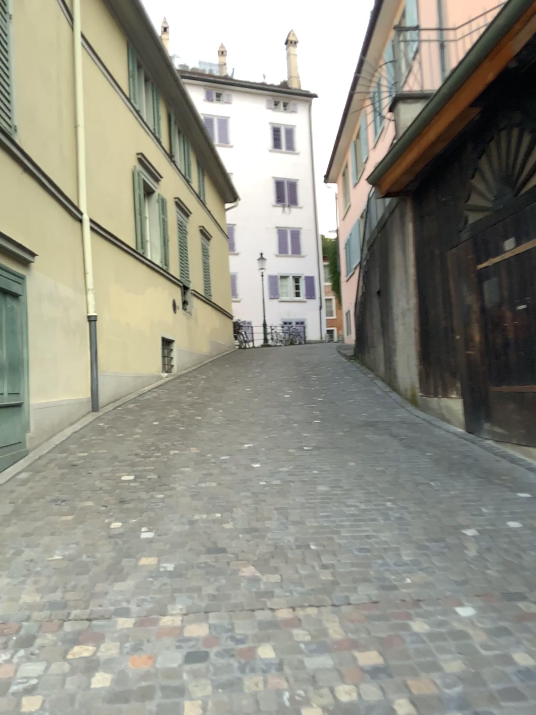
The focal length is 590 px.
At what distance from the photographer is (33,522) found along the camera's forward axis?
3979 mm

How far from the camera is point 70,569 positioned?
10.6 ft

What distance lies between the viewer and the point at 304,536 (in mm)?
3709

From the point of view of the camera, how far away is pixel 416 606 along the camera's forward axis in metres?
2.79

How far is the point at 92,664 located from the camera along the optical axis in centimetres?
237

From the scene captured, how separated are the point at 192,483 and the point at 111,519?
3.19 ft

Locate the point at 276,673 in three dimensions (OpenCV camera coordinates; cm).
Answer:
(3, 123, 230)

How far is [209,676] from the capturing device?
2295mm

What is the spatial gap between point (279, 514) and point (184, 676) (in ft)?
6.18

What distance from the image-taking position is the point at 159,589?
118 inches

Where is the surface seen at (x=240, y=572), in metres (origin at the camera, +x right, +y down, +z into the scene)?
(-0.16, 1.17, 3.19)

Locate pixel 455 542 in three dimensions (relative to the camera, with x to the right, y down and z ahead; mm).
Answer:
(1122, 1125, 3576)

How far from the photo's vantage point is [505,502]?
4281mm

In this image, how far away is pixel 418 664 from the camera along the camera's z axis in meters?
2.33
